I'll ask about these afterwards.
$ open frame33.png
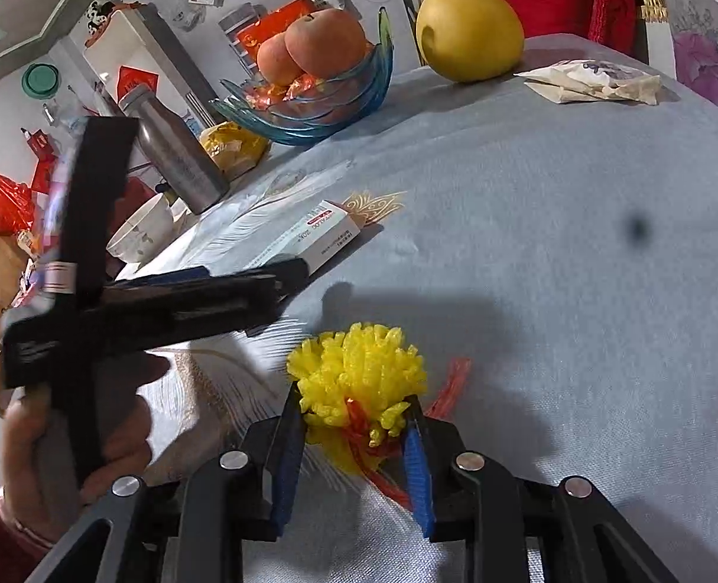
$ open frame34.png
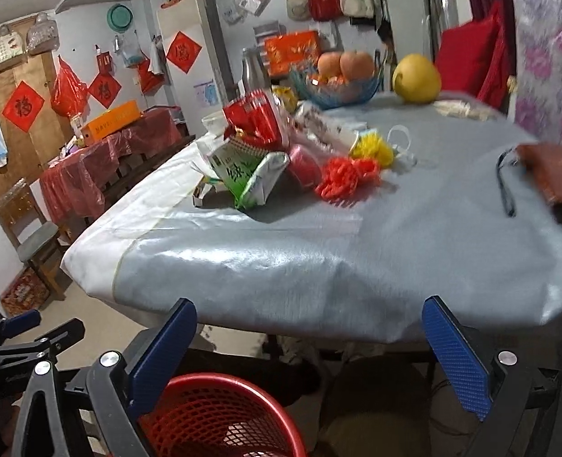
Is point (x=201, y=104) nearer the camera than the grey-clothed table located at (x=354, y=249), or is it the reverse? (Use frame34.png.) grey-clothed table located at (x=354, y=249)
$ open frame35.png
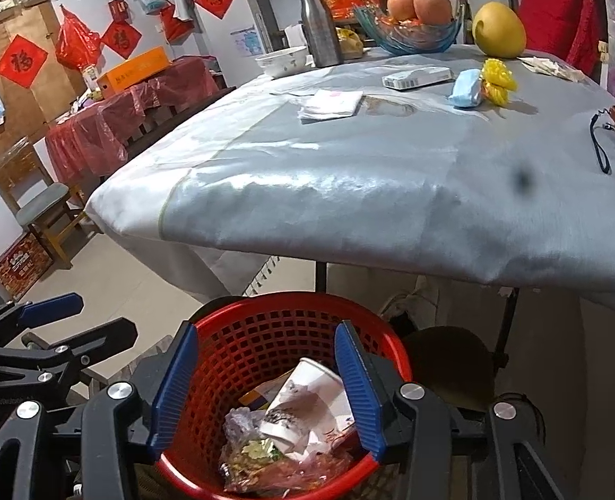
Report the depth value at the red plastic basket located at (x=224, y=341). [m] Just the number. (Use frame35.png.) 0.289
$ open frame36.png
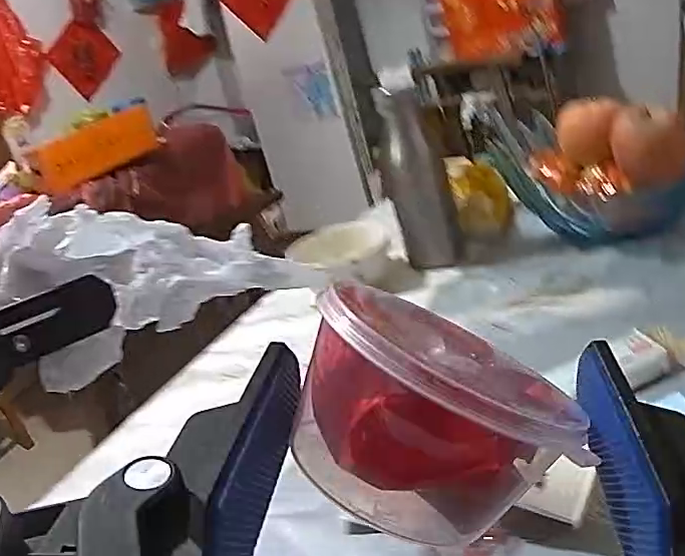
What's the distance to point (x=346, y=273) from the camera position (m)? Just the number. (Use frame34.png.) 0.174
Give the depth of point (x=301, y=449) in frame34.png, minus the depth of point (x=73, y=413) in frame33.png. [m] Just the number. 0.056
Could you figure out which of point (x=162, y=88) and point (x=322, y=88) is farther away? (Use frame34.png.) point (x=162, y=88)
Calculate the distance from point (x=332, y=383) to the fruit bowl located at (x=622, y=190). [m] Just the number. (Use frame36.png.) 0.563
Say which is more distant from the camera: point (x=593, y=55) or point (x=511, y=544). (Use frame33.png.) point (x=593, y=55)
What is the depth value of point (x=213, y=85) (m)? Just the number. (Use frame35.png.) 1.993
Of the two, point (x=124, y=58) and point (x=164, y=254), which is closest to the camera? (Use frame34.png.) point (x=164, y=254)
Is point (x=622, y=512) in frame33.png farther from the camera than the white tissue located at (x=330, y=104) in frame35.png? No.
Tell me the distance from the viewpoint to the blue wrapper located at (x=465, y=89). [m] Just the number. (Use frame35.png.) 0.330
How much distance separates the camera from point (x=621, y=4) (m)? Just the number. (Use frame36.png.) 2.209
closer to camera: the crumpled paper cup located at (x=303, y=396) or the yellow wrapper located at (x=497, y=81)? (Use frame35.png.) crumpled paper cup
